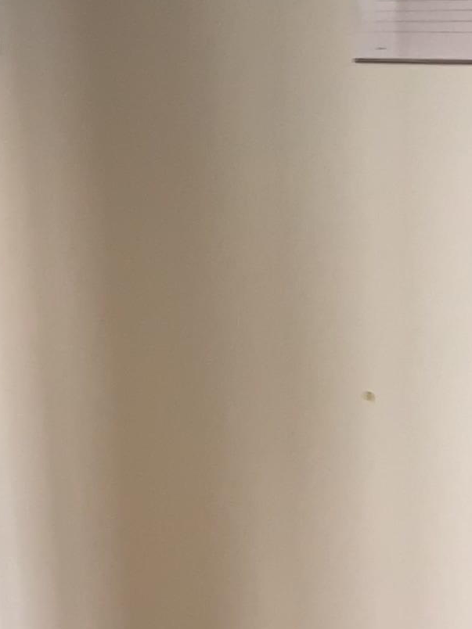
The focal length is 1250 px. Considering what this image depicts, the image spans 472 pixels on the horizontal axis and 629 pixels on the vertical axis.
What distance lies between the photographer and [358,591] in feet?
5.60

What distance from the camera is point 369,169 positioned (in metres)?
1.53

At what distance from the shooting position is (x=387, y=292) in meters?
1.56

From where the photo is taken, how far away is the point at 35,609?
2.27 m

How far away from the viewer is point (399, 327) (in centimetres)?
156

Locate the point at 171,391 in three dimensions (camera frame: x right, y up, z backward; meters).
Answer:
(-0.10, -0.11, -1.89)

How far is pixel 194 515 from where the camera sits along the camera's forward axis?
1918mm

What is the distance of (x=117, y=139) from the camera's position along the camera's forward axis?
6.05 ft

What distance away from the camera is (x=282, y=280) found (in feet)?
5.51

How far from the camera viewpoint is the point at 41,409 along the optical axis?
213 cm
